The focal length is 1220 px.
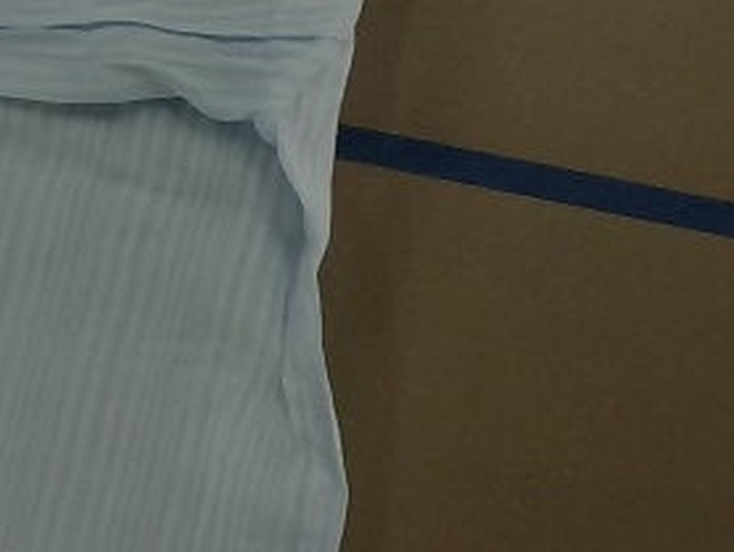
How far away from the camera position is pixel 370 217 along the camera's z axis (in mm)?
338

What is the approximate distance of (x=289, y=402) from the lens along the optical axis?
335mm

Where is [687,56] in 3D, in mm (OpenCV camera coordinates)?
(91, -62, 343)

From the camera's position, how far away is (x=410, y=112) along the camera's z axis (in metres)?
0.34

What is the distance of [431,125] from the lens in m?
0.34

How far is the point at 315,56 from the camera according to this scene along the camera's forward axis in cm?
32.4

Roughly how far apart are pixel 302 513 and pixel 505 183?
10.6 cm

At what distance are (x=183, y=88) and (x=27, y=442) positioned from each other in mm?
104

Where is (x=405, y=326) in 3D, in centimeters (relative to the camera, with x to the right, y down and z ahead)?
(1.1, 1.4, 33.9)

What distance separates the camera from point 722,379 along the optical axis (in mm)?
344

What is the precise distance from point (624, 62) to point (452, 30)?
4.9 cm

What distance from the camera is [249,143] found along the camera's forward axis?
1.096ft

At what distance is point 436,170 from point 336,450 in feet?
0.27

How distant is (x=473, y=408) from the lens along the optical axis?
0.34 m

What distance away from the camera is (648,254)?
1.124ft

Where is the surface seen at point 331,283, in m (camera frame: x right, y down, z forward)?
(-0.010, 0.002, 0.338)

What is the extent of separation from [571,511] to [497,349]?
1.89 inches

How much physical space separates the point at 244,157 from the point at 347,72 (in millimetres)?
37
